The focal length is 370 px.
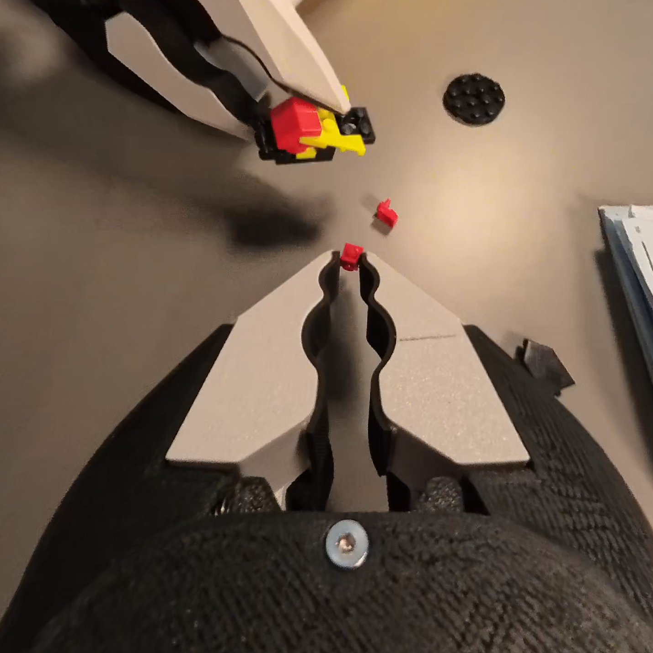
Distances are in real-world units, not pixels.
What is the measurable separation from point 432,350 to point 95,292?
5.97 inches

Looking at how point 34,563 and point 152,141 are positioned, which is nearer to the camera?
point 34,563

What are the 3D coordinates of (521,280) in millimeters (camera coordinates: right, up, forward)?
(90, 23, 162)

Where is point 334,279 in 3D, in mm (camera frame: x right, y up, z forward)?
(4, 18, 128)

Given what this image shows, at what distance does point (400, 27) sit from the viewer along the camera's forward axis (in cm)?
19.8

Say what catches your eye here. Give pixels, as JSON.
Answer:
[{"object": "small red brick", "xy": [350, 256]}]

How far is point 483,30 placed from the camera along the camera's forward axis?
19.5 cm

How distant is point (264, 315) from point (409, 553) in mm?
66

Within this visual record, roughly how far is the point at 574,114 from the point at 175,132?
0.21 m

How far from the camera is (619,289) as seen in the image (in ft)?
0.52

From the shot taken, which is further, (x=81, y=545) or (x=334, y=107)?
(x=334, y=107)

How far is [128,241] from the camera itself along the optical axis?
174 millimetres

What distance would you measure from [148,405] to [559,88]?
247 mm

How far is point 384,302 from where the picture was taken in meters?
0.10

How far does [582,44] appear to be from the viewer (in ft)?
0.62

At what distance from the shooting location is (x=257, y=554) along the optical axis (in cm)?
5.4

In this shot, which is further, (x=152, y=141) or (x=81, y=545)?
(x=152, y=141)

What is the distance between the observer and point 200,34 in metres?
0.15
